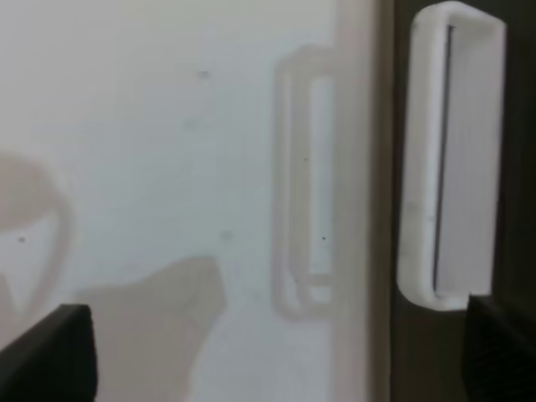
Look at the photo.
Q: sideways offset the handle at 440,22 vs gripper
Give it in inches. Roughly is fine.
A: 2 to the right
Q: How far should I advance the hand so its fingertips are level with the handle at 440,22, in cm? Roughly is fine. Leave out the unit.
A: 9
